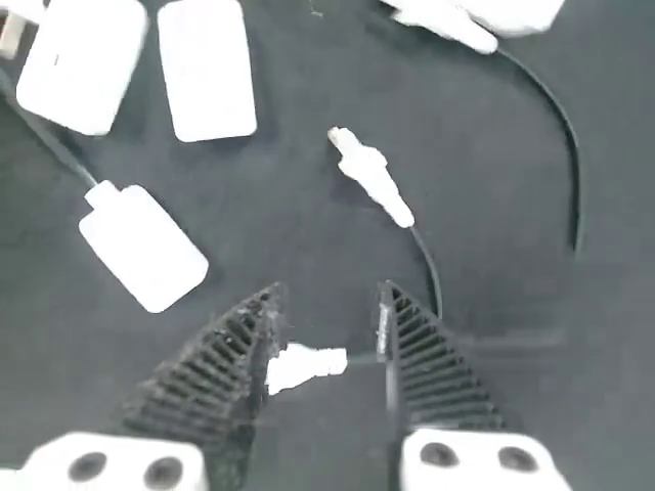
Tell me how far it is between point <582, 116> and point <201, 381>. Measure in metres.
0.223 metres
Out of point <617, 289> and point <577, 14>, which one is the farther away?
point <617, 289>
Find the distance between point <582, 116> and the camera. Measure in metres.
0.229 metres
How distant is point <551, 134> from point <539, 44> (metres)?
0.043 metres
From the viewpoint of this shot, is point <25, 278> under 0.3 metres away? True or false?
true
Does point <551, 134> fall at a range of less than 0.4 metres from the camera? True or false?
true
Camera-to-point <201, 381> range (metres)?
0.093 metres
